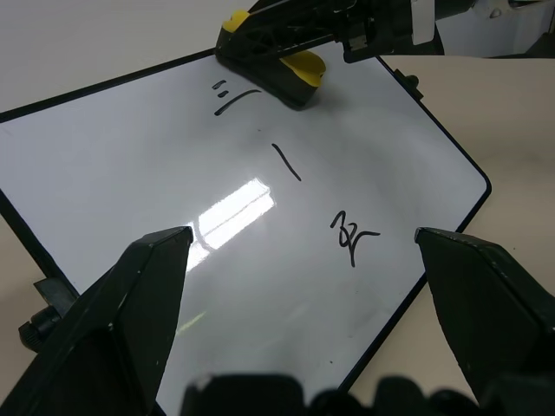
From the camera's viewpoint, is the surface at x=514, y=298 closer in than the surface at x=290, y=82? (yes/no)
Yes.

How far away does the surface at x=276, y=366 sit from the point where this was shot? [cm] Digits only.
15.6

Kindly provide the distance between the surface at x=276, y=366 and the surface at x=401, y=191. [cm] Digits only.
14.0

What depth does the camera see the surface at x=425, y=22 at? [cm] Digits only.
16.5

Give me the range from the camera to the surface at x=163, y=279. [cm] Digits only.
8.1

